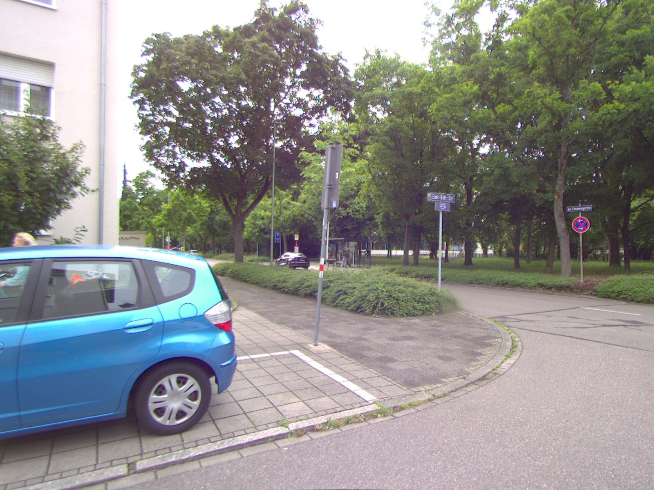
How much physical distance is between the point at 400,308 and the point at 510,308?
330 cm

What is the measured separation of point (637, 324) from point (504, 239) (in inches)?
2092

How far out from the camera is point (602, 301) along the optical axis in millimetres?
11977

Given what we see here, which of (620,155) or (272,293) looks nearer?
(272,293)

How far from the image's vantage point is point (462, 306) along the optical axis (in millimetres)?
10705

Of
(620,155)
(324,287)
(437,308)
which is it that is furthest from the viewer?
(620,155)

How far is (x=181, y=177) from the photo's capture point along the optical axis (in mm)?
26804

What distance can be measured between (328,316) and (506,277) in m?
12.2

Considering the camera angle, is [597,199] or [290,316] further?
[597,199]

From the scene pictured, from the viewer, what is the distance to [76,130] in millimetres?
10789

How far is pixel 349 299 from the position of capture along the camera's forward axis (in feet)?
32.7

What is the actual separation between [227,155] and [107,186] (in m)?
13.4

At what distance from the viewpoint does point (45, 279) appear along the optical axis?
3.80m

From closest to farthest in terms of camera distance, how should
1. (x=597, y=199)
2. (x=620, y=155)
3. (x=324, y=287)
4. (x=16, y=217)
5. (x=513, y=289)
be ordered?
(x=16, y=217)
(x=324, y=287)
(x=513, y=289)
(x=620, y=155)
(x=597, y=199)

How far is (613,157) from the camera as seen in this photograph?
18.9 m

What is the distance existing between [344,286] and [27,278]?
810cm

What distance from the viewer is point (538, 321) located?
28.0 feet

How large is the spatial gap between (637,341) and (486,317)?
2.90 m

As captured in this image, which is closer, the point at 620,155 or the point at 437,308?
the point at 437,308

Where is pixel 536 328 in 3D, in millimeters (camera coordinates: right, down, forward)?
(4161, 1603, 7770)

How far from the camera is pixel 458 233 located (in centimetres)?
3447

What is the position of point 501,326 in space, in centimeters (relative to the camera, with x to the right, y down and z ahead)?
(354, 159, 795)

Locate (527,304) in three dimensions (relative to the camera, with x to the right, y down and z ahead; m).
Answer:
(5.71, 1.63, 11.19)
